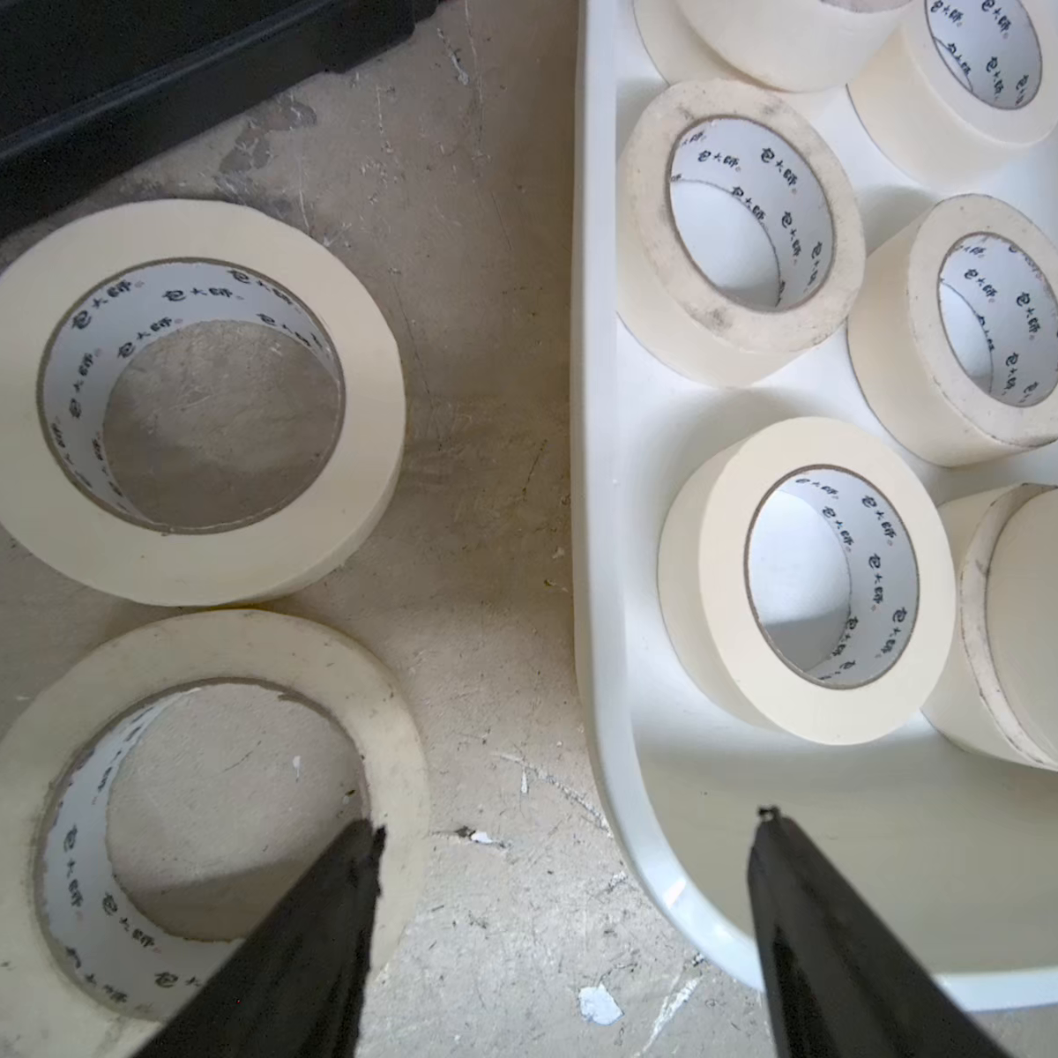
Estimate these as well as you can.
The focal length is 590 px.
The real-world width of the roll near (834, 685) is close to 4.8in.
